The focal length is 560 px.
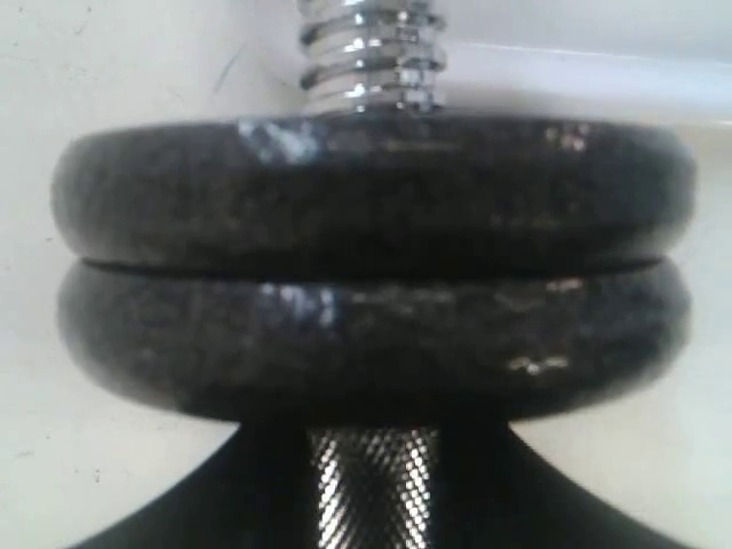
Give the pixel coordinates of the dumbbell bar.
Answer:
(372, 482)

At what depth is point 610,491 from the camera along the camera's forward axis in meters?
0.156

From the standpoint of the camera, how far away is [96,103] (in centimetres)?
15.2

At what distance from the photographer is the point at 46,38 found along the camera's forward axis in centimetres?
15.3

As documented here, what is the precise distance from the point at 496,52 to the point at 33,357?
151 millimetres

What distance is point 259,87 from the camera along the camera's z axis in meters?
0.149

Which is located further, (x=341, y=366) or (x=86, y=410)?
(x=86, y=410)

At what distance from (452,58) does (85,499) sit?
0.514 ft

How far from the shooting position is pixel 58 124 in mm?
153

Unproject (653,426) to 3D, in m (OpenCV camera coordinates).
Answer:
(0.079, 0.048, 0.155)

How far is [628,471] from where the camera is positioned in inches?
6.13

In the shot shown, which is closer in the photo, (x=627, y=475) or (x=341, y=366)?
(x=341, y=366)

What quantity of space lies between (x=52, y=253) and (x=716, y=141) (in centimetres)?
17.8

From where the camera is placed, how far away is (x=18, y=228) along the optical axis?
156mm

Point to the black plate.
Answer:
(372,184)

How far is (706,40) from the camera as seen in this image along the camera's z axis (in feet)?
0.470

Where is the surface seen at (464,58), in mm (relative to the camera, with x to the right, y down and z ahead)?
(27, -50, 149)

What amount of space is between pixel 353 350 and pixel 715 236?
0.393ft
